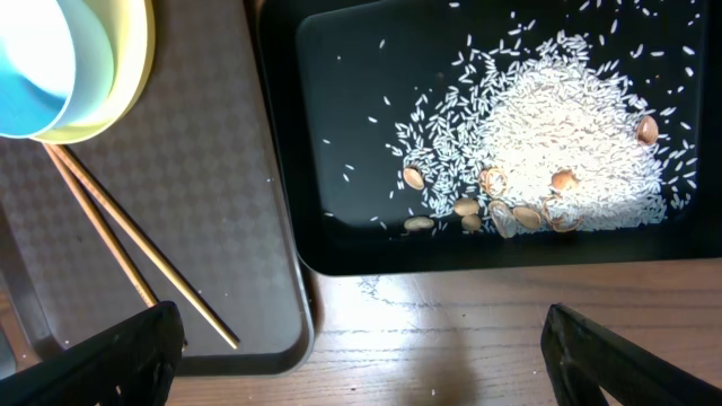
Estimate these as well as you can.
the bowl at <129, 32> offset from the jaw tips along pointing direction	22.7 cm.
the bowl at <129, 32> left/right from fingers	Left 17.3 cm.
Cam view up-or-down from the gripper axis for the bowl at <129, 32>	Up.
